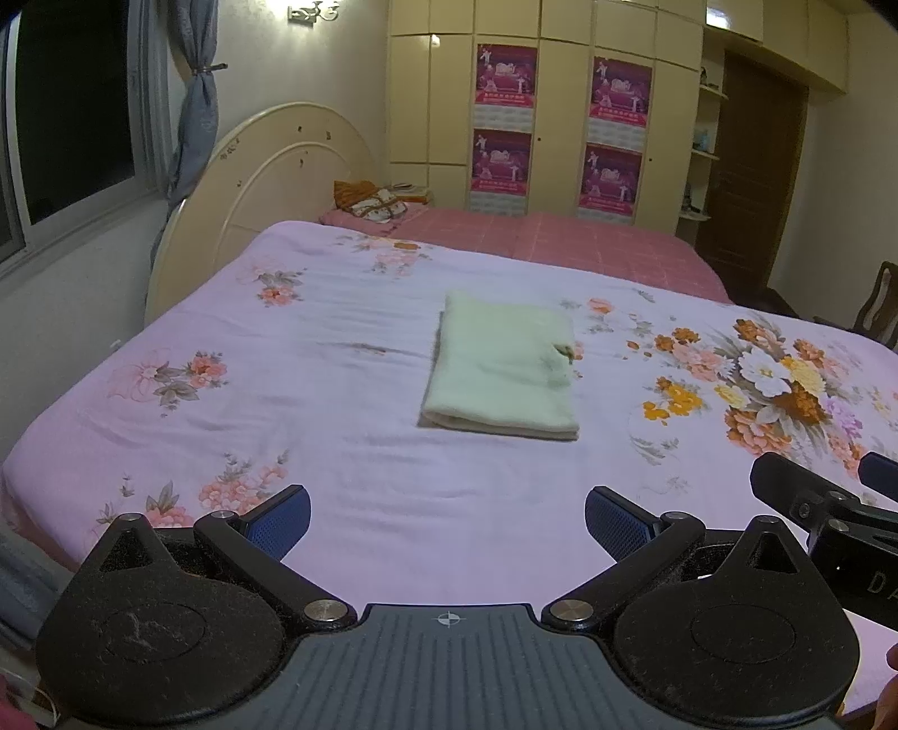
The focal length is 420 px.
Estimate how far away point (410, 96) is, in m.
2.357
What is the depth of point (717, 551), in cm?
7.8
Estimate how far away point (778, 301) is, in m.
2.831
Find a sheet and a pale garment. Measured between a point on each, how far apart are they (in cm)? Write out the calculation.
Sheet: pixel (291, 371), depth ≈ 54.3 cm
Pale garment: pixel (503, 373), depth ≈ 52.0 cm
Offset in the image plane ≈ 28.2 cm
Depth offset = 54.3 - 52.0 = 2.3 cm
Total distance = √(offset in the image plane² + depth offset²) = √(28.2² + 2.3²) = 28.3 cm
